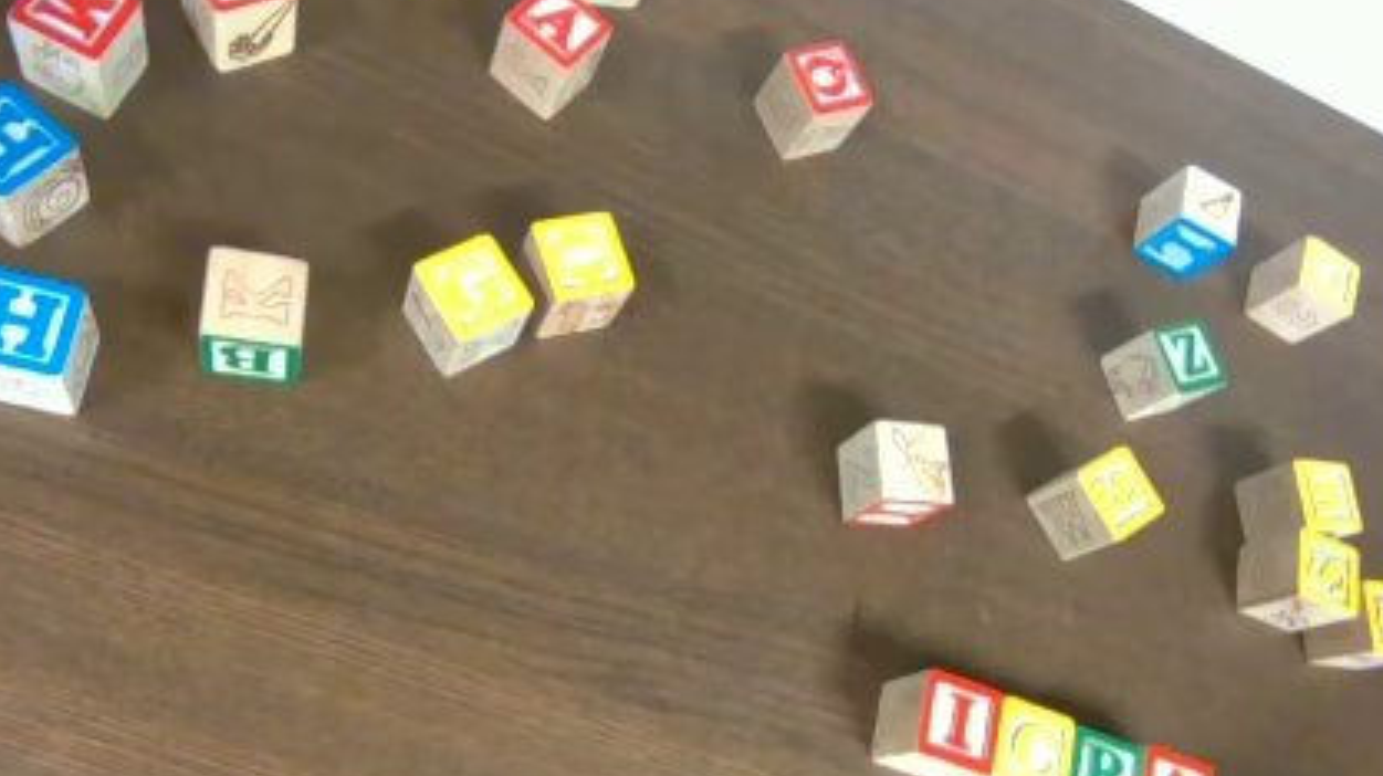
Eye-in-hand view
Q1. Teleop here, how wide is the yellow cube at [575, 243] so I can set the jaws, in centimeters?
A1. Best guess: 3.2 centimeters.

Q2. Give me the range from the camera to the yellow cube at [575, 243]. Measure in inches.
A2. Around 14.6 inches.

